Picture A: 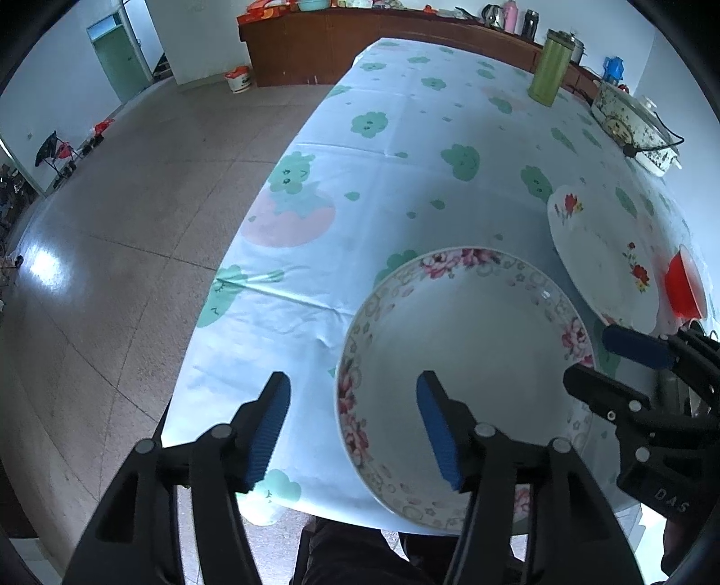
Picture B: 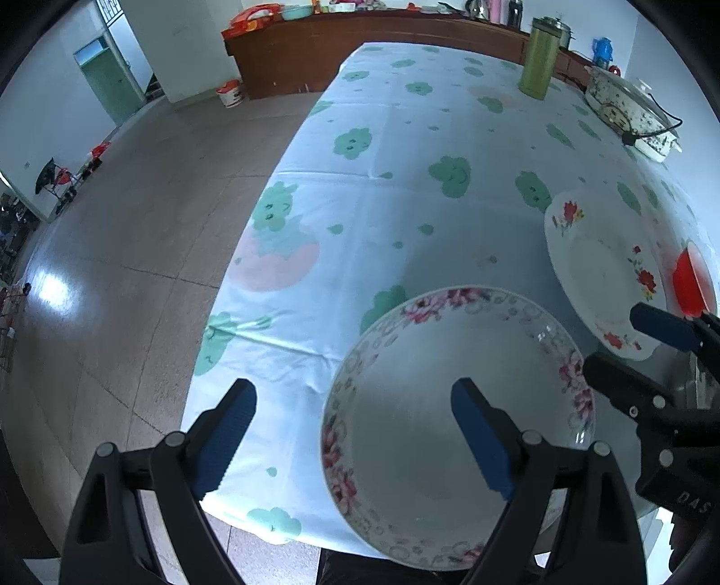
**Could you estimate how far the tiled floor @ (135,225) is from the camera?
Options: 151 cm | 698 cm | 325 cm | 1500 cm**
151 cm

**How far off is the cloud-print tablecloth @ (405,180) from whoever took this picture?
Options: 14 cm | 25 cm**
25 cm

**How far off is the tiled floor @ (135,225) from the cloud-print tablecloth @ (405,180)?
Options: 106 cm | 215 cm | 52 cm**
215 cm

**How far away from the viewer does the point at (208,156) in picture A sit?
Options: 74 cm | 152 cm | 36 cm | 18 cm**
152 cm

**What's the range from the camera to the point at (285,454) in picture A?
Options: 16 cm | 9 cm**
16 cm

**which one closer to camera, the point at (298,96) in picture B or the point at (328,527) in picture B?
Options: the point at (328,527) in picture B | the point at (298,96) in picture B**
the point at (328,527) in picture B

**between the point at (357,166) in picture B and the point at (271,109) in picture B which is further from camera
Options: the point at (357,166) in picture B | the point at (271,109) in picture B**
the point at (271,109) in picture B

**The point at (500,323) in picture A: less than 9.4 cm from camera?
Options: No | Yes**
No

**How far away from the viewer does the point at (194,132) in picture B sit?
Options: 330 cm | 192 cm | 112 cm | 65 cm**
192 cm

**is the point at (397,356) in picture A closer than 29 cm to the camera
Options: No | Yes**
Yes

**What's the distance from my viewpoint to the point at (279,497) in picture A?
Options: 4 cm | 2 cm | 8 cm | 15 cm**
15 cm

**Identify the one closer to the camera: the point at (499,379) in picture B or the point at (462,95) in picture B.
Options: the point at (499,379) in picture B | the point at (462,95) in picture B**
the point at (499,379) in picture B

